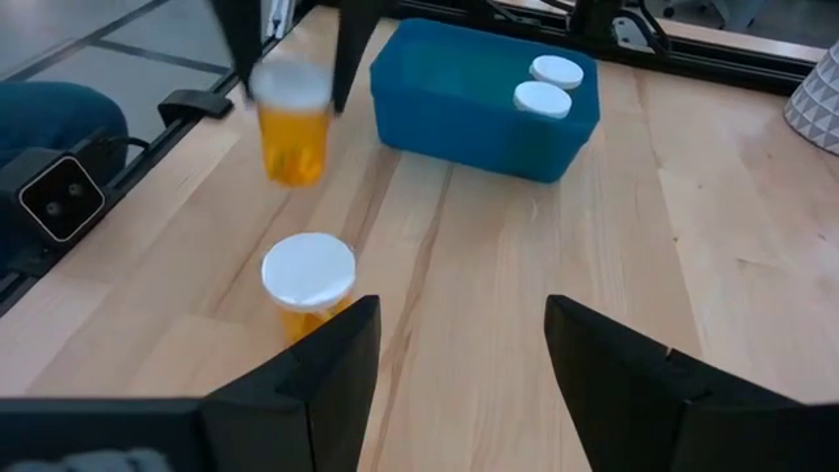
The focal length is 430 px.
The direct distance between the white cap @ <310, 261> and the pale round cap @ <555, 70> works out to 27.5 cm.
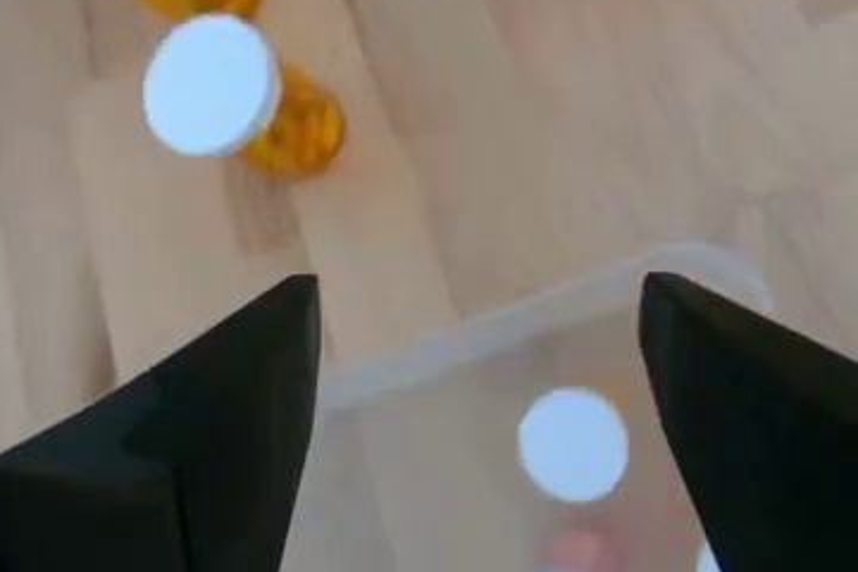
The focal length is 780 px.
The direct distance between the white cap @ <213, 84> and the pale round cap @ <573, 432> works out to 14.2 cm.
